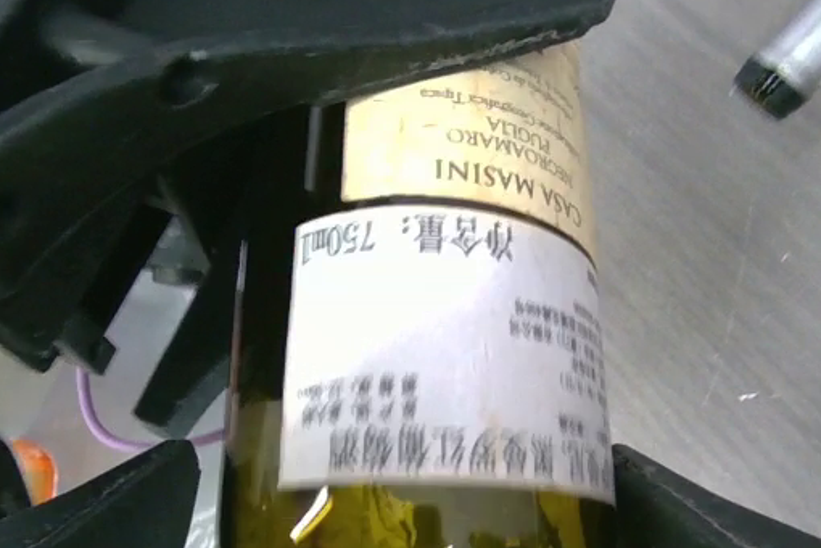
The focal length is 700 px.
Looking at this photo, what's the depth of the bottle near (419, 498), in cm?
9.9 cm.

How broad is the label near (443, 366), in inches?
2.1 in.

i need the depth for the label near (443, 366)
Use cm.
10.3 cm.

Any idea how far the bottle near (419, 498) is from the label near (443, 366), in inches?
0.8 in.

